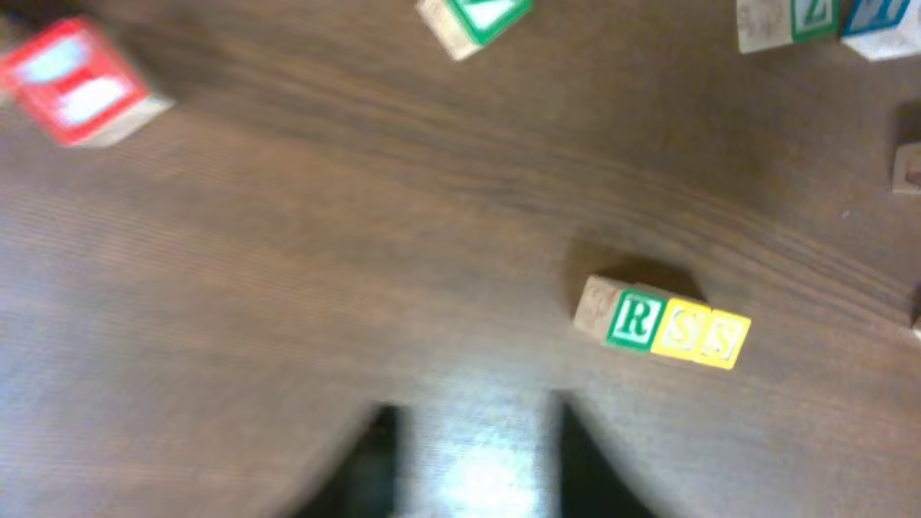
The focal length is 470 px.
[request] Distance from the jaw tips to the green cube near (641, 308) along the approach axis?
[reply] About 13.2 centimeters.
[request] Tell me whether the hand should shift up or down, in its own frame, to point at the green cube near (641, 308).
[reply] Down.
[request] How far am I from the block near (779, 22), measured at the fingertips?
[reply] About 26.3 centimeters.
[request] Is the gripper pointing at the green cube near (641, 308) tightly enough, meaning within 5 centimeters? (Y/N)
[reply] N.
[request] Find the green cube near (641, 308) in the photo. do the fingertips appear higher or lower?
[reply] Lower.
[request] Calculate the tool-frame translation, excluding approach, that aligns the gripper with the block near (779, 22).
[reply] Right: 16.2 centimeters, up: 7.7 centimeters.
